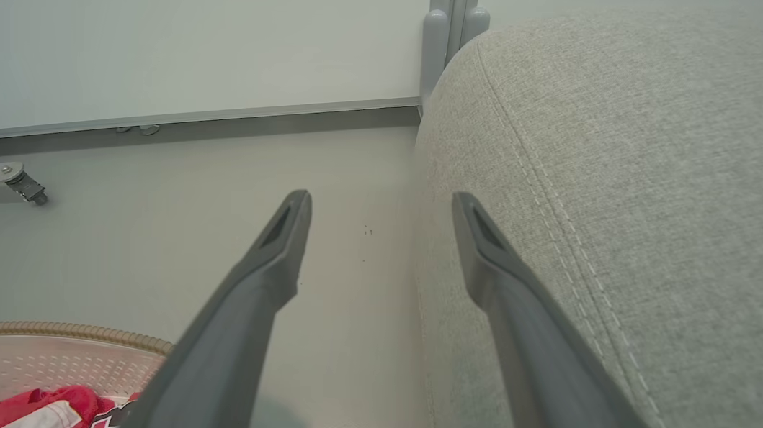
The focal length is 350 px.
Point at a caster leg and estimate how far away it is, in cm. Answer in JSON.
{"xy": [31, 190], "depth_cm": 58.4}
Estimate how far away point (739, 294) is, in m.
0.11
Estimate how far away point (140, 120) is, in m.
0.67
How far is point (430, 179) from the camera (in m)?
0.27
